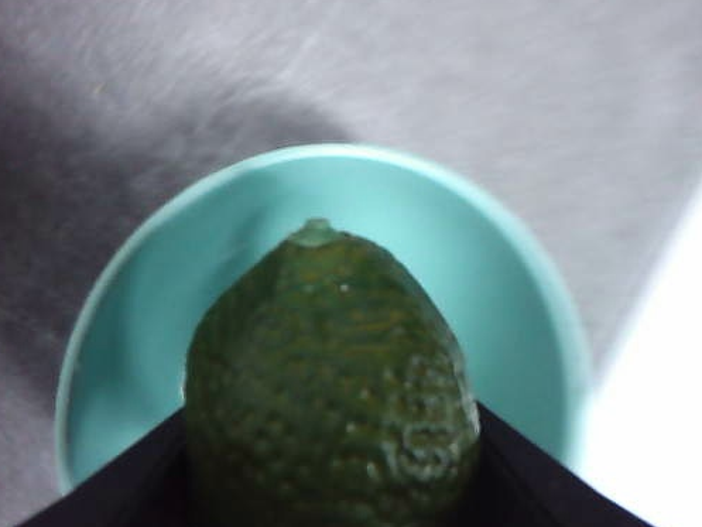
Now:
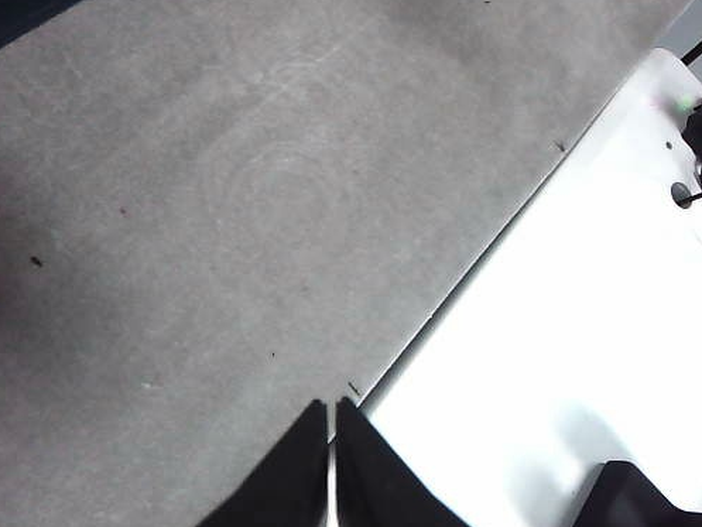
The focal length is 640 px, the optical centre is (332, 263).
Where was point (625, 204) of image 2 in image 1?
out of view
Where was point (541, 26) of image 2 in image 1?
out of view
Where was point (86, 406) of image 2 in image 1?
out of view
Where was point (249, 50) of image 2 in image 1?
[150, 94]
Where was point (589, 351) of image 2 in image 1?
out of view
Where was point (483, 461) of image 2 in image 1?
out of view
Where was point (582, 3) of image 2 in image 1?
out of view
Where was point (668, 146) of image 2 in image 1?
out of view
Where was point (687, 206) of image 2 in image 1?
out of view
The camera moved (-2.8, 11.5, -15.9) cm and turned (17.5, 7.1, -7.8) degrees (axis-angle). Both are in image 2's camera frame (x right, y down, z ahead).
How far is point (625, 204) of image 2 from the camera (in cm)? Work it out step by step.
Same point in image 1: out of view, so can't triangulate
Estimated depth ≈ 42.9 cm
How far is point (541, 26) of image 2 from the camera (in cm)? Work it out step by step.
Same point in image 1: out of view, so can't triangulate
Estimated depth ≈ 44.2 cm
